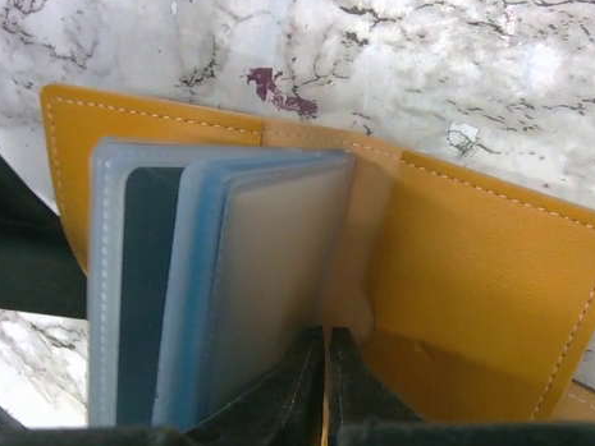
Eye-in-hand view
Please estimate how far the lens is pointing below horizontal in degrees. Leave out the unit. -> 56
